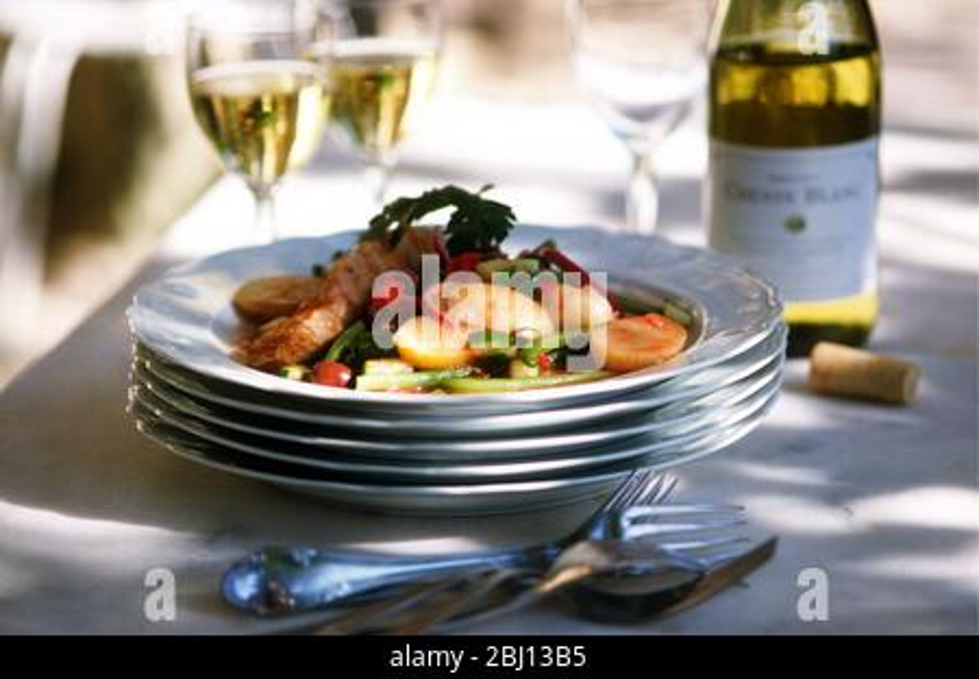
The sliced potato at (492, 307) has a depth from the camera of 0.93m.
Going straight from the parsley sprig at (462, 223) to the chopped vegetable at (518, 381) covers 0.11m.
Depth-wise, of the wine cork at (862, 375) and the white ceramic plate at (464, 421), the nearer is the white ceramic plate.
